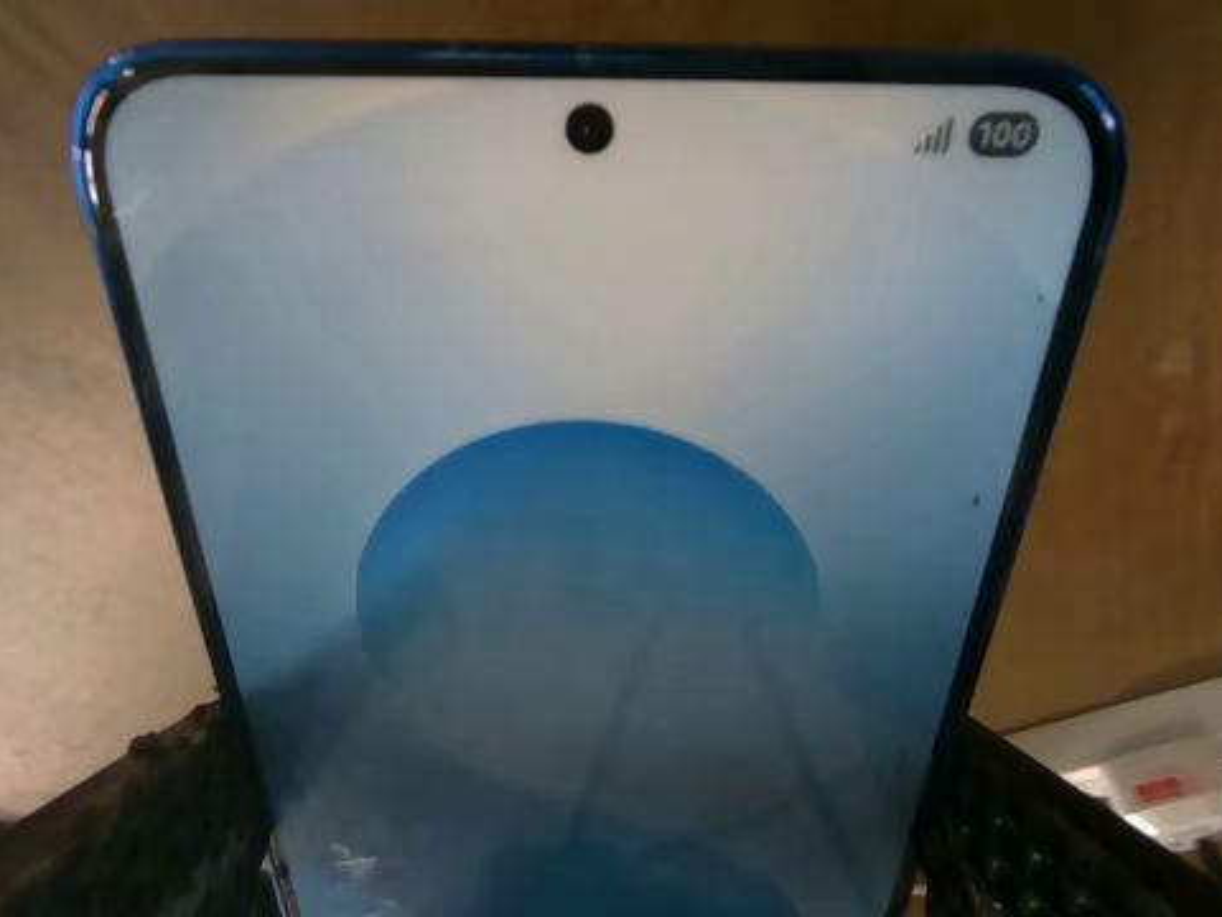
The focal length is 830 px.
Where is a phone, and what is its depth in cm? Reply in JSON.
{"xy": [602, 317], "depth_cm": 6.4}
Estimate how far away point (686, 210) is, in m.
0.06
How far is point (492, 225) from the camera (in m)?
0.06
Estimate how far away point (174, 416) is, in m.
0.07
